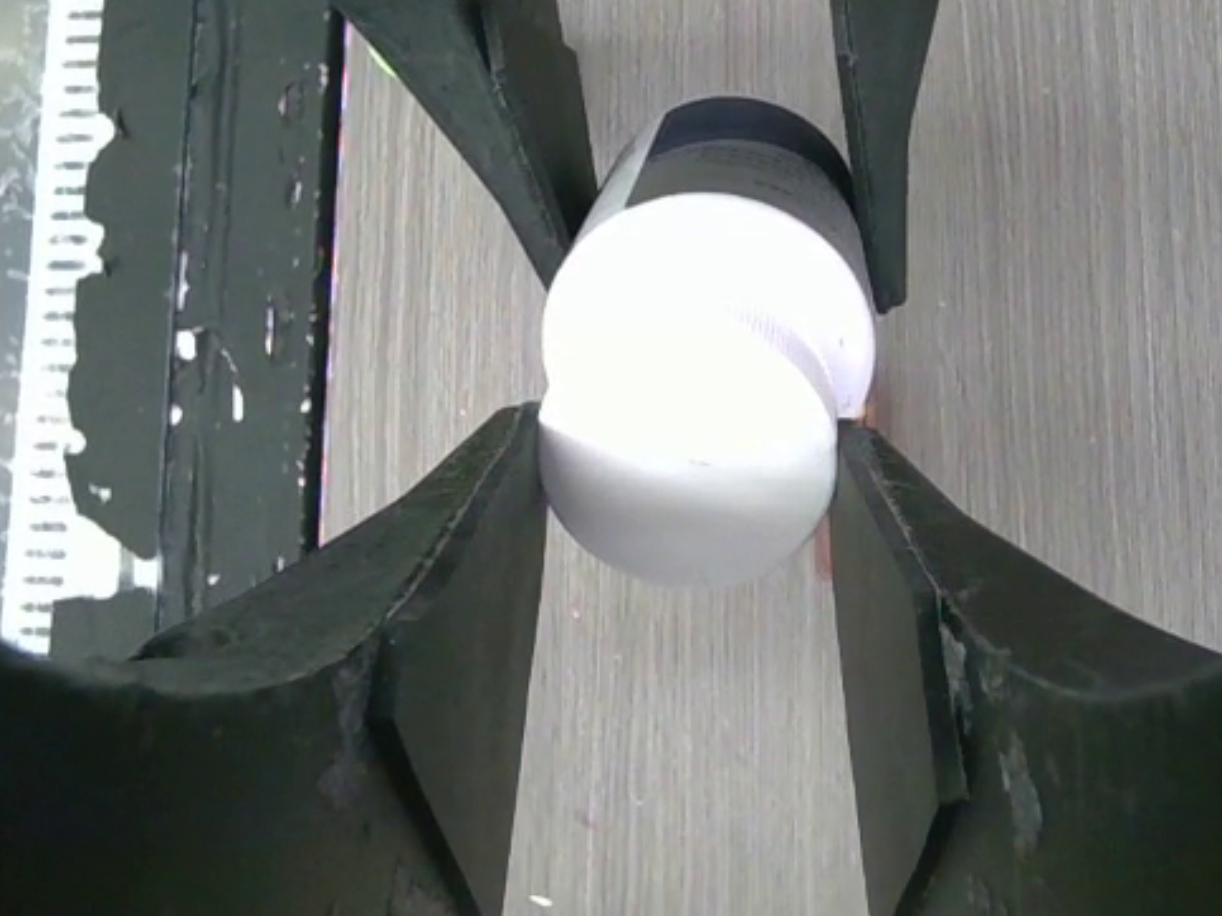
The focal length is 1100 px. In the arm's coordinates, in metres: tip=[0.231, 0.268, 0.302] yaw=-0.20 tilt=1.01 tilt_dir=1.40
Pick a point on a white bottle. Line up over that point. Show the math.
White bottle: at (712, 289)
Spot straight below the gripper: (684, 443)
Gap right in the image ≈ 0.004 m
Gap up in the image ≈ 0.020 m
Image right, in the arm's axes = (cos(yaw), sin(yaw)) = (cos(-0.20), sin(-0.20)) = (0.980, -0.199)
Image up, in the arm's axes = (-sin(yaw), cos(yaw)) = (0.199, 0.980)
Move = gap right × image right + gap up × image up = 0.004 × (0.980, -0.199) + 0.020 × (0.199, 0.980) = (0.008, 0.019) m
Target = tip + move = (0.231, 0.268) + (0.008, 0.019) = (0.239, 0.287) m
Length of the move = √(0.008² + 0.019²) = 0.021 m
Already lined up (within 0.02 m)? 0.021 ≥ 0.02, so no
